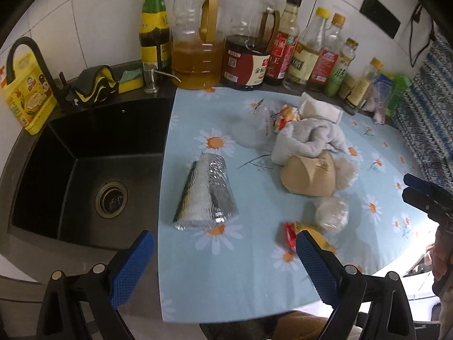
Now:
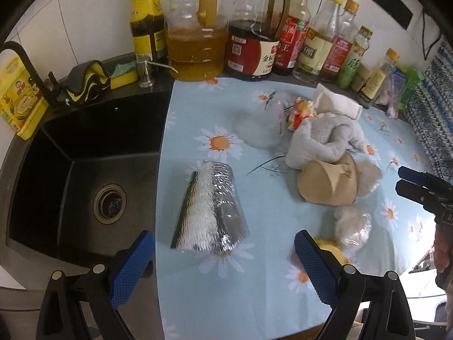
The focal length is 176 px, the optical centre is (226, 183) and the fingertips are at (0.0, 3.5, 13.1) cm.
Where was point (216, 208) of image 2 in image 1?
[211, 189]
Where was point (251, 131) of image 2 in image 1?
[242, 133]
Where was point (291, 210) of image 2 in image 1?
[276, 199]
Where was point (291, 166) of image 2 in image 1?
[276, 162]
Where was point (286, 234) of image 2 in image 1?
[272, 219]
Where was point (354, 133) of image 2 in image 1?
[334, 134]
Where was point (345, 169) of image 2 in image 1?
[322, 163]
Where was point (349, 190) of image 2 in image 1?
[327, 183]
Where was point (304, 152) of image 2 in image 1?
[286, 149]
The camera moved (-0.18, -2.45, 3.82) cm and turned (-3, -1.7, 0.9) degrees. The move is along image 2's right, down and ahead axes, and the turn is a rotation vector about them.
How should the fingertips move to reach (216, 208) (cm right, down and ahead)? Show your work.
In image 1: (211, 189)
Lens distortion: small
With the camera's turn undone = (211, 189) rotated by (3, 1.7, -0.9) degrees = (216, 180)
Parallax in y = 180 - 208 = -28 px
Pixels from centre = 180 - 183 = -3 px
Depth = (focal length * move down - pixels from centre * move ahead) / parallax = (176 * (-2.45) - (-3) * 3.82) / (-28) = (-431.2 - (-11.46)) / (-28) = -419.74 / (-28) = 15.0 cm
Right of the camera = (x - centre x) * depth / focal length = (216 - 226) * 15.0 / 176 = -0.9 cm
Down from the camera = (y - centre y) * depth / focal length = (208 - 183) * 15.0 / 176 = 2.1 cm
From the fingertips = (right, down, depth) - fingertips = (-0.9, 2.1, 15.0) - (0.0, 3.5, 13.1) = (-0.9, -1.4, 1.9) cm
Would closing now pinch that exact spot? no
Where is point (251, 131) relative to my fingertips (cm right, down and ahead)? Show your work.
In image 1: (242, 133)
Lens distortion: small
With the camera's turn undone = (242, 133) rotated by (3, 1.7, -0.9) degrees = (247, 122)
Parallax in y = 122 - 131 = -9 px, too small to triangulate
Estimated depth ≈ 22.8 cm
Right of the camera ≈ 3.4 cm
Down from the camera ≈ -7.0 cm
From the fingertips = (right, down, depth) - fingertips = (3.4, -7.0, 22.8) - (0.0, 3.5, 13.1) = (3.4, -10.5, 9.7) cm
Would closing now pinch that exact spot? no
